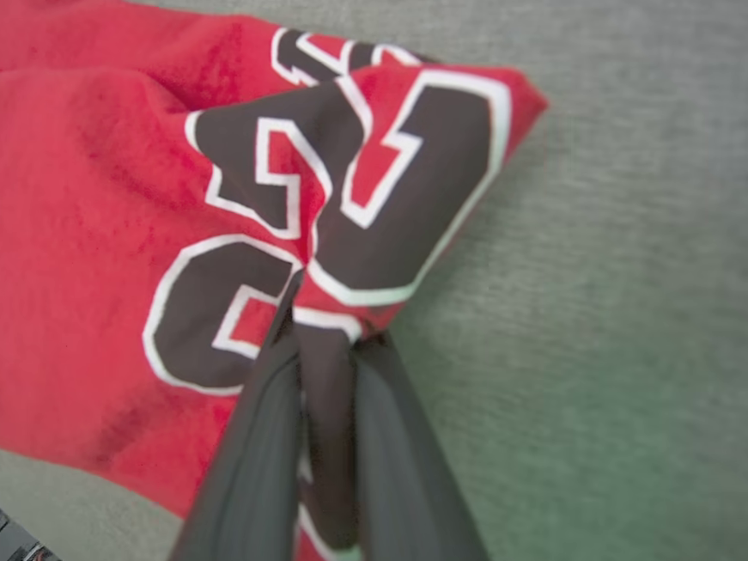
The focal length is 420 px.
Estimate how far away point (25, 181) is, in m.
0.121
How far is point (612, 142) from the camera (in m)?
0.090
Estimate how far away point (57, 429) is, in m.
0.120
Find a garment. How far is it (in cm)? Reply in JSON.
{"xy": [33, 210], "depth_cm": 11.9}
